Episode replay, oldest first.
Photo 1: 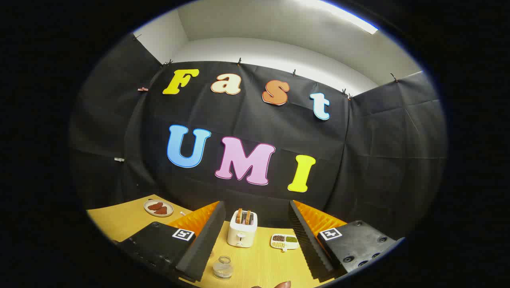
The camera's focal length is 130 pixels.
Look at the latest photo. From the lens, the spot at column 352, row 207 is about 23.6 in away.
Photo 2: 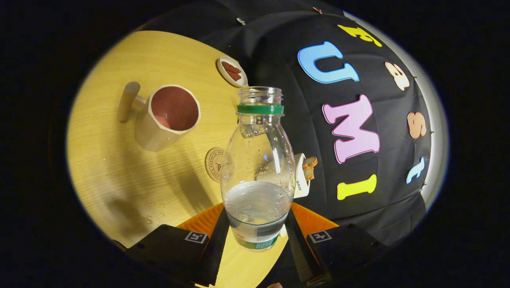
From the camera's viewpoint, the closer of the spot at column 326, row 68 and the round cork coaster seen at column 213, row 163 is the round cork coaster seen at column 213, row 163.
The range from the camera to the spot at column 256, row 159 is 3.4 in.
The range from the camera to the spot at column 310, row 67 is 21.1 in.
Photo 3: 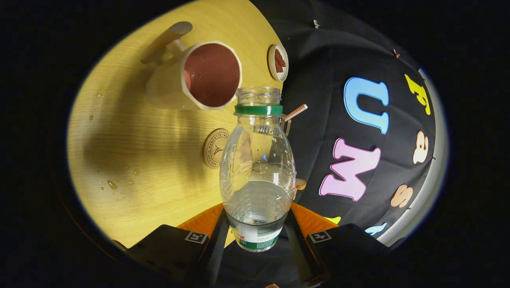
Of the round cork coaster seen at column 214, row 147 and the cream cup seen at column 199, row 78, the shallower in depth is the cream cup.
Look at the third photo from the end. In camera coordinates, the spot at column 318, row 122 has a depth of 33.7 in.
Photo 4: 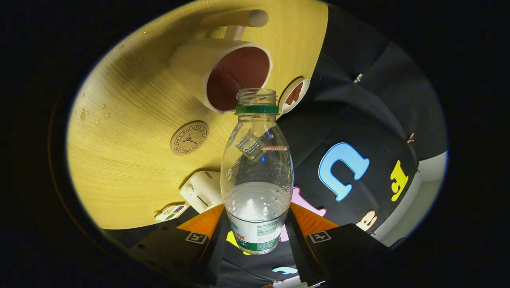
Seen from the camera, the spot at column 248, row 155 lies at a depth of 3.4 in.
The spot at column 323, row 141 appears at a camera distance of 25.6 in.
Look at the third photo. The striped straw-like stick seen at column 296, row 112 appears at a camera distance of 13.5 in.
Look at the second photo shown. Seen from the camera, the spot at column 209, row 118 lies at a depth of 13.8 in.
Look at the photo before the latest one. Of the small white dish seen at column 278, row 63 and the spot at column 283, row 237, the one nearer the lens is the small white dish seen at column 278, row 63.
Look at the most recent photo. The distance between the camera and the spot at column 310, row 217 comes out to 3.6 in.
